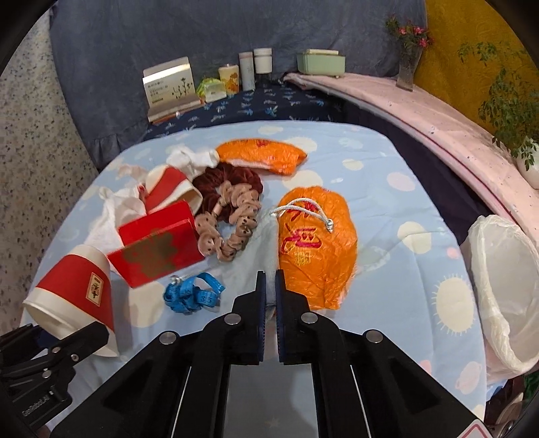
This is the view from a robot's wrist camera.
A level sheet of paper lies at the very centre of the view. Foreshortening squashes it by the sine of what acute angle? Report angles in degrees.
47
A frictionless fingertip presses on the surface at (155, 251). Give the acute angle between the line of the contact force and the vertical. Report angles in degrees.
83
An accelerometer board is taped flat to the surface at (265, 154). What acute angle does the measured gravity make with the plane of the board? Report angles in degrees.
69
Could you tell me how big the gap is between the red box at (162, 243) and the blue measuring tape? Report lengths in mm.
28
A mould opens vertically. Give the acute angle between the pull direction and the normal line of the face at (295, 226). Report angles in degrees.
10
